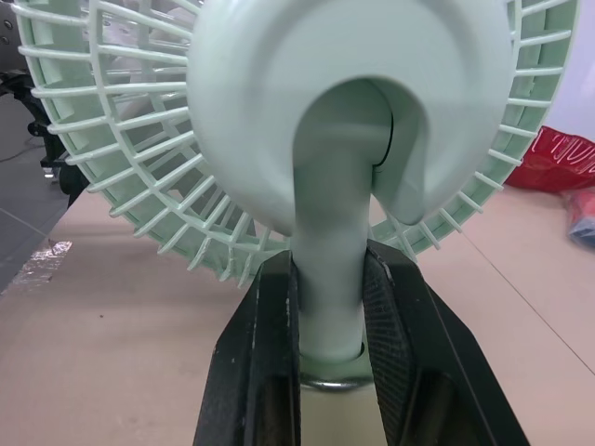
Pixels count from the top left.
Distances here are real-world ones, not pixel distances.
[request] distance from the point at (518,272) to the point at (225,220)?
[reply] about 31.4 centimeters
[request] How far into the scene is the point at (413,276), counting from the camera?
[reply] about 7.1 centimeters
[request] Does the gap between the lens and the point at (225,220) exceed 4 centimeters?
[reply] yes
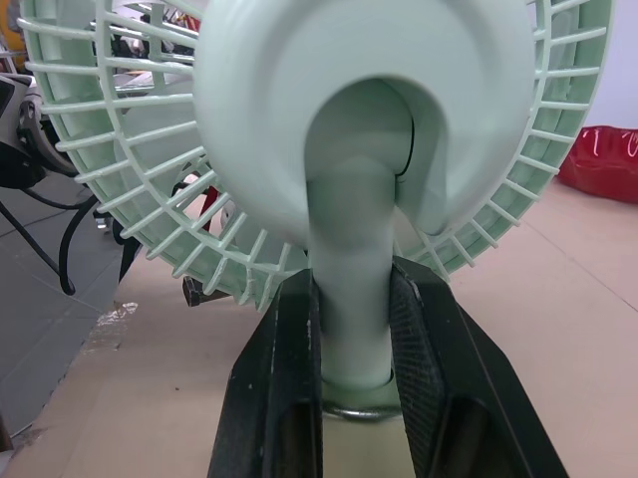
[request] distance from the point at (158,392) to the point at (387,385)?
[reply] about 17.3 centimeters
[request] How far into the scene is the point at (158,392), counting from the camera?
[reply] about 22.8 centimeters
[request] Does the gap between the lens and the point at (90,438) exceed 30 centimeters?
[reply] no
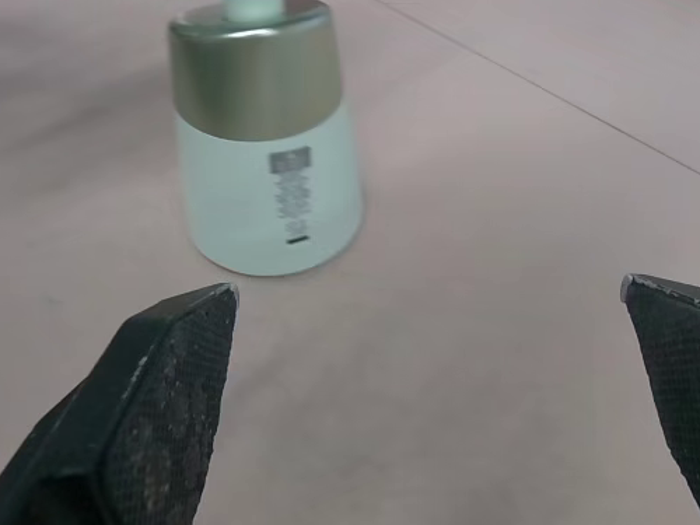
[request] distance from the point at (191,170) to the point at (220,167)?
[reply] about 1.8 centimeters
[request] How far into the scene is the point at (357,448), counting from the camera?
[reply] about 18.7 centimeters
[request] Does the gap between the lens and the point at (406,482) exceed 30 centimeters?
[reply] no
